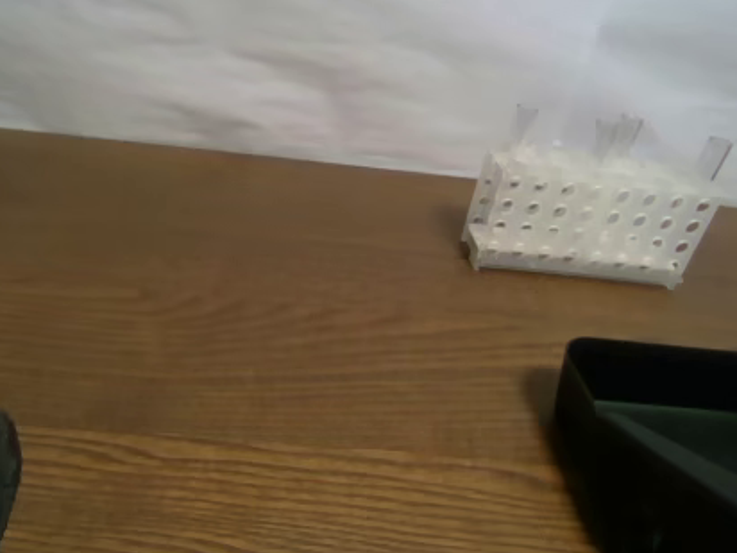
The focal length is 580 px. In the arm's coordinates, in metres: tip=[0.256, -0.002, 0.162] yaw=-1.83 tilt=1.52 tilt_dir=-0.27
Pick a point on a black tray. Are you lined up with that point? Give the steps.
Black tray: pixel (721, 441)
Going straight down, the gripper lands: below the image
Offset right in the image ≈ 0.267 m
Offset up in the image ≈ 0.176 m
Image right, in the arm's axes = (cos(yaw), sin(yaw)) = (cos(-1.83), sin(-1.83)) = (-0.256, -0.967)
Image up, in the arm's axes = (-sin(yaw), cos(yaw)) = (0.967, -0.256)
Move = offset right × image right + offset up × image up = 0.267 × (-0.256, -0.967) + 0.176 × (0.967, -0.256) = (0.102, -0.303) m
New position = tip + move = (0.256, -0.002) + (0.102, -0.303) = (0.358, -0.305) m
Distance to move = √(0.102² + (-0.303)²) = 0.320 m
Lined up (within 0.02 m)? 0.320 ≥ 0.02, so no
